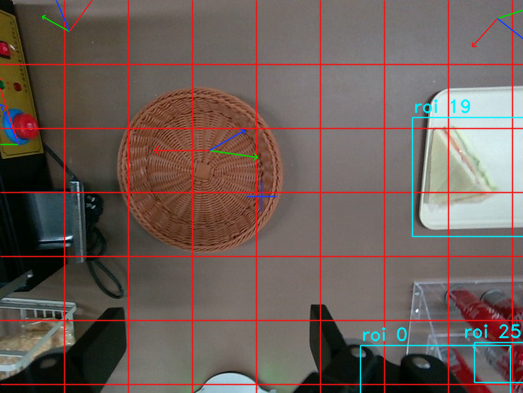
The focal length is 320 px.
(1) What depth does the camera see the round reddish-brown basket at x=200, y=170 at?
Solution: 595 millimeters
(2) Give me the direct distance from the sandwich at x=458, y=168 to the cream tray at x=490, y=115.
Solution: 107 millimeters
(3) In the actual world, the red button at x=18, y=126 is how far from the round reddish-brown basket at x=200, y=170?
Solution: 301 millimeters
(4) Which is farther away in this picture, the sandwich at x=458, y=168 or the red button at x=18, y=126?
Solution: the sandwich
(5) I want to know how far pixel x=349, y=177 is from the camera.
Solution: 610 millimeters
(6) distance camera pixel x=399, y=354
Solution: 707 millimeters
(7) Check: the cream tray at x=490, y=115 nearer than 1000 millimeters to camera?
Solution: yep
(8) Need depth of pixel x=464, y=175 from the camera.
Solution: 597 millimeters
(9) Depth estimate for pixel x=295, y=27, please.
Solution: 546 millimeters
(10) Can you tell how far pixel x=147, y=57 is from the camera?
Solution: 562 millimeters
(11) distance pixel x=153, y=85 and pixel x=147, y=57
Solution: 48 millimeters
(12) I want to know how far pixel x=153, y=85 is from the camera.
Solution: 573 millimeters
